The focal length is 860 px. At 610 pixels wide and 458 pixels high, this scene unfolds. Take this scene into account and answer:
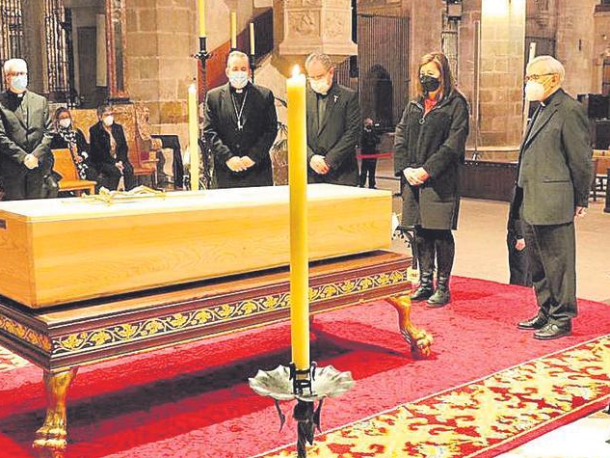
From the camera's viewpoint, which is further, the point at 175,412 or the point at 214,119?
the point at 214,119

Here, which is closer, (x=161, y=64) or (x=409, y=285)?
(x=409, y=285)

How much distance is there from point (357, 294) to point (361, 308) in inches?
56.2

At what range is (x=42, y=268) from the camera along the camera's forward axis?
10.5 ft

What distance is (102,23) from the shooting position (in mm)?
11318

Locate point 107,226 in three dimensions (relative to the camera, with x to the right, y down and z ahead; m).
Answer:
(-0.77, -0.01, 3.34)

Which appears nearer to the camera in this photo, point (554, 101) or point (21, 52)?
point (554, 101)

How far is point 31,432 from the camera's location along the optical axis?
11.5ft

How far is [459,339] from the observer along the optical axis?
4.81 metres

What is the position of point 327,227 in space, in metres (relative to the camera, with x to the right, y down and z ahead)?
(0.11, -0.01, 4.13)

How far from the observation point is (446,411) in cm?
373

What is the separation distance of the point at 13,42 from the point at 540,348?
1435 cm

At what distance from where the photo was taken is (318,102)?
18.6 ft

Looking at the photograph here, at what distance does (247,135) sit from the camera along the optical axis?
18.7 feet

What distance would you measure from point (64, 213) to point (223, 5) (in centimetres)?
1034

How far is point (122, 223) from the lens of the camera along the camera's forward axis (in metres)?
3.38

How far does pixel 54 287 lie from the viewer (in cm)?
325

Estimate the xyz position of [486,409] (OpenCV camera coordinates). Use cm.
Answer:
(80, 79, 376)

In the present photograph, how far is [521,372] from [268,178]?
234 cm

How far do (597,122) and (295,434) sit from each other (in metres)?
17.2

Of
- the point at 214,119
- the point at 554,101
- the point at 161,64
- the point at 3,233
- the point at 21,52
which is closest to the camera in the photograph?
the point at 3,233

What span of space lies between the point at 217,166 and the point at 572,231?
7.66 feet

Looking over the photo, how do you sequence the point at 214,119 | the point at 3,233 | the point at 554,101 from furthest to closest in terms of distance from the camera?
the point at 214,119, the point at 554,101, the point at 3,233
